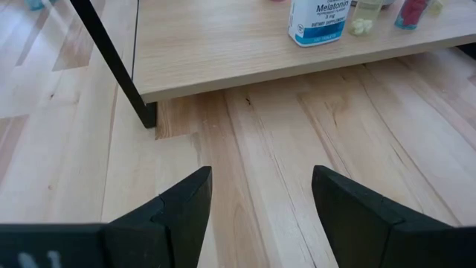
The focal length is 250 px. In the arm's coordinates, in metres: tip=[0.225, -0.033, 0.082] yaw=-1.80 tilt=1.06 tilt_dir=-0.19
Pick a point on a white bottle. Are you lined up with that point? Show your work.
White bottle: at (317, 16)
Spot straight below the gripper: (265, 241)
Gap right in the picture ≈ 0.054 m
Gap up in the picture ≈ 0.166 m
Picture right, in the arm's axes = (cos(yaw), sin(yaw)) = (cos(-1.80), sin(-1.80)) = (-0.227, -0.974)
Picture up, in the arm's axes = (-sin(yaw), cos(yaw)) = (0.974, -0.227)
Move = gap right × picture right + gap up × picture up = 0.054 × (-0.227, -0.974) + 0.166 × (0.974, -0.227) = (0.149, -0.090) m
New position = tip + move = (0.225, -0.033) + (0.149, -0.090) = (0.374, -0.123) m
Distance to move = √(0.149² + (-0.090)²) = 0.174 m
Lined up (within 0.02 m)? 0.174 ≥ 0.02, so no
